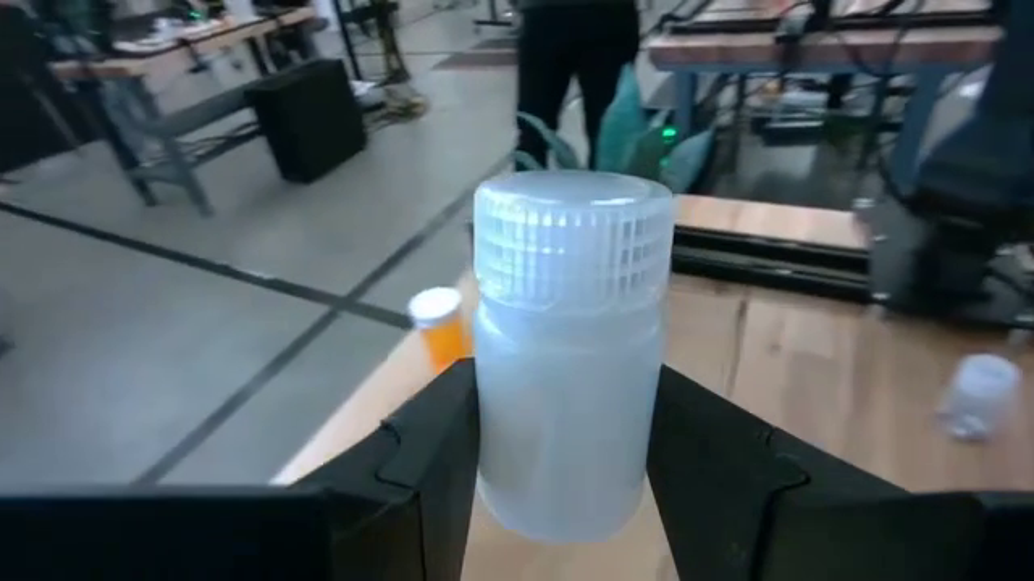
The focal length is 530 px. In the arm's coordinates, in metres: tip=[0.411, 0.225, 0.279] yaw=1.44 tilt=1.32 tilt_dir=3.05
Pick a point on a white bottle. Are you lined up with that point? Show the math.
White bottle: at (569, 347)
Going straight down, the gripper lands at: (568, 386)
Gap right in the image ≈ 0.001 m
Gap up in the image ≈ -0.015 m (measured in the arm's xy plane; from this camera angle, the point appears above the landing spot)
Image right, in the arm's axes = (cos(yaw), sin(yaw)) = (cos(1.44), sin(1.44)) = (0.130, 0.991)
Image up, in the arm's axes = (-sin(yaw), cos(yaw)) = (-0.991, 0.130)
Move = gap right × image right + gap up × image up = 0.001 × (0.130, 0.991) + (-0.015) × (-0.991, 0.130) = (0.015, -0.001) m
Target = tip + move = (0.411, 0.225) + (0.015, -0.001) = (0.426, 0.224) m
Length of the move = √(0.015² + (-0.001)²) = 0.015 m
Lined up (within 0.02 m)? 0.015 < 0.02, so yes
